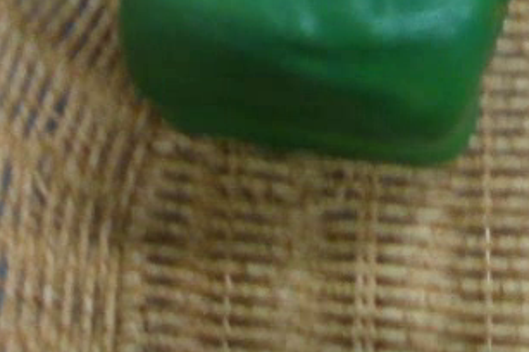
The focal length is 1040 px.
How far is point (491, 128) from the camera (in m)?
0.241
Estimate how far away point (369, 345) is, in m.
0.234
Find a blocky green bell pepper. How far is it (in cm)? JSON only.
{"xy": [317, 31], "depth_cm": 19.0}
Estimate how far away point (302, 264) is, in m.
0.241
